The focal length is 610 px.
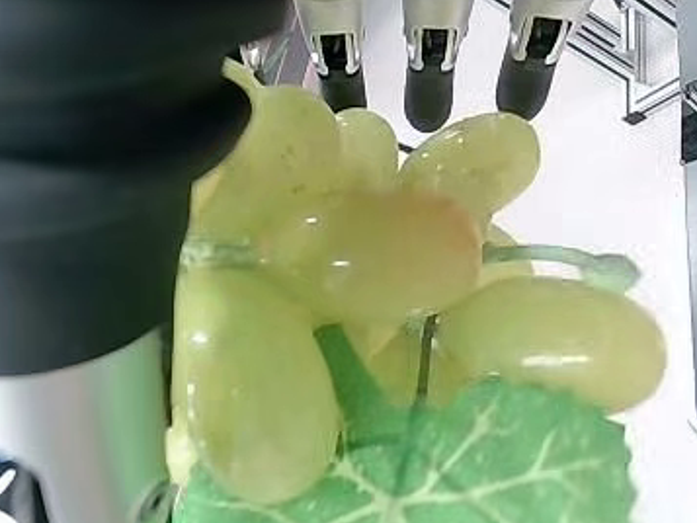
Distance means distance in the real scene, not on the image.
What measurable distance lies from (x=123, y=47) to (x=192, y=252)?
0.080m

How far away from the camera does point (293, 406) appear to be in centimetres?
11.5

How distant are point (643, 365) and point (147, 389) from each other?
0.104 metres

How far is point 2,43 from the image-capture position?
0.045 m

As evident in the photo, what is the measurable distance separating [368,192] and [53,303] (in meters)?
0.091

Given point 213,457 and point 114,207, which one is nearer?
point 114,207

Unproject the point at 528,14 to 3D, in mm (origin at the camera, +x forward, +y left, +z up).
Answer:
(146, -42, 58)

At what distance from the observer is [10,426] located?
62mm

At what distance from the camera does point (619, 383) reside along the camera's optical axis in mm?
127

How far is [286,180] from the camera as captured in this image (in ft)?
0.437

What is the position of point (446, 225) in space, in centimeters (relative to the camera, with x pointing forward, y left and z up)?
(13.5, -2.2, 0.8)

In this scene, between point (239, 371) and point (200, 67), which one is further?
point (239, 371)

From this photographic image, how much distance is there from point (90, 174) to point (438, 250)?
0.090 m

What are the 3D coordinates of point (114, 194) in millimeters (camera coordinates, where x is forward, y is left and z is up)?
(53, 20, 6)

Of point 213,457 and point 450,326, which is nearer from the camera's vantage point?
point 213,457

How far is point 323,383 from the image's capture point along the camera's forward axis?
120 millimetres

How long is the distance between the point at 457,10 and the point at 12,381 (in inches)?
5.40

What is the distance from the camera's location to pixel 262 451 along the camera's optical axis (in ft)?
0.368

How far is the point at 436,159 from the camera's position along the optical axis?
0.533 feet

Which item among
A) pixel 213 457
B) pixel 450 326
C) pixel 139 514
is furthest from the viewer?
pixel 450 326

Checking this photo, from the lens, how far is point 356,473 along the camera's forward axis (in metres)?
0.119

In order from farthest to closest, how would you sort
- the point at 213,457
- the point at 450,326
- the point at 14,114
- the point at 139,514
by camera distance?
the point at 450,326 → the point at 213,457 → the point at 139,514 → the point at 14,114
